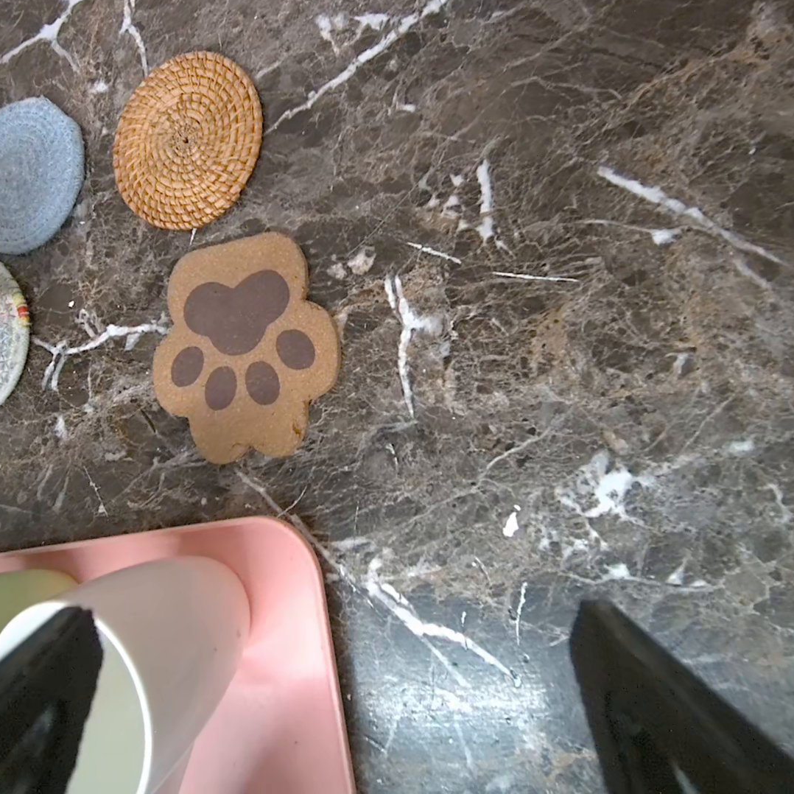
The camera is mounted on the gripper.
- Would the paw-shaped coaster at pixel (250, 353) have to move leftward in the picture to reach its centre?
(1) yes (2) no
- 2
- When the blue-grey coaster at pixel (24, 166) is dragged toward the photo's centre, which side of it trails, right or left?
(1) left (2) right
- 1
